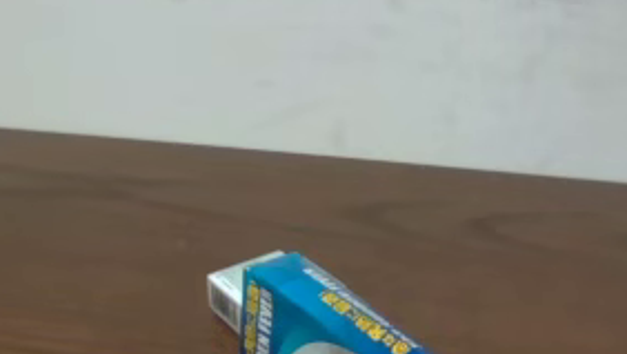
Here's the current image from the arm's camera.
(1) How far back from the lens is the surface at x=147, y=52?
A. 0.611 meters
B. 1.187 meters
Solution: A. 0.611 meters
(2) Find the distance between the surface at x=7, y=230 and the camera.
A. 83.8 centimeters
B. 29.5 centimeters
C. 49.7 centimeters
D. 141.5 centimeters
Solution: C. 49.7 centimeters
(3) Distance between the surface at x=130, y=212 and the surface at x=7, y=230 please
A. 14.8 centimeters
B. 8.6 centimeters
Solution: B. 8.6 centimeters
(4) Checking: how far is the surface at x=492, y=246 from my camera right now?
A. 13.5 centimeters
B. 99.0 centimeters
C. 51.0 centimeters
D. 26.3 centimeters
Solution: C. 51.0 centimeters
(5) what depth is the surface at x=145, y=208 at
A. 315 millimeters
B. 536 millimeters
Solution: B. 536 millimeters
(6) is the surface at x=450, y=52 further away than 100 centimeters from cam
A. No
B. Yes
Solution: A. No
